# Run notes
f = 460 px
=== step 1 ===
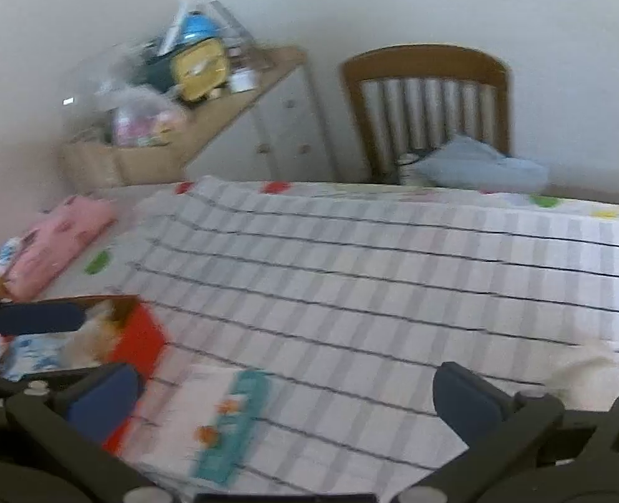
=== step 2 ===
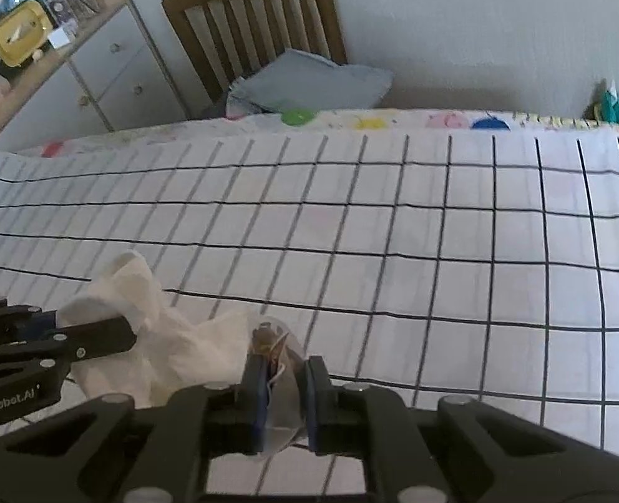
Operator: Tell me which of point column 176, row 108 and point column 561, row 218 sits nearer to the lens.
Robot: point column 561, row 218
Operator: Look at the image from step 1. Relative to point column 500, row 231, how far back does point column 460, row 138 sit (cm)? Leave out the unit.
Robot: 59.1
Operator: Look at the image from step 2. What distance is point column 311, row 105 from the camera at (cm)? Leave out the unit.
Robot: 87.9
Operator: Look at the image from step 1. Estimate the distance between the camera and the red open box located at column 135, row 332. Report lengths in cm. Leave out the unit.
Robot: 45.1
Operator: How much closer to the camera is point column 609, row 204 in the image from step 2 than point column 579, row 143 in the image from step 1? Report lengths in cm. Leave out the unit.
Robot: 76.8
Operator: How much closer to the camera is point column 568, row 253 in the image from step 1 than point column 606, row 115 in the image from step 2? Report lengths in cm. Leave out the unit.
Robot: 49.8
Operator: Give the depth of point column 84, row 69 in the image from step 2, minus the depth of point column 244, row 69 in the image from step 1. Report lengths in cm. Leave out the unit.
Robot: -17.4
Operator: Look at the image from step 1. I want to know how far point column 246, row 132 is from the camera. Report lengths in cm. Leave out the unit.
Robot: 102.4
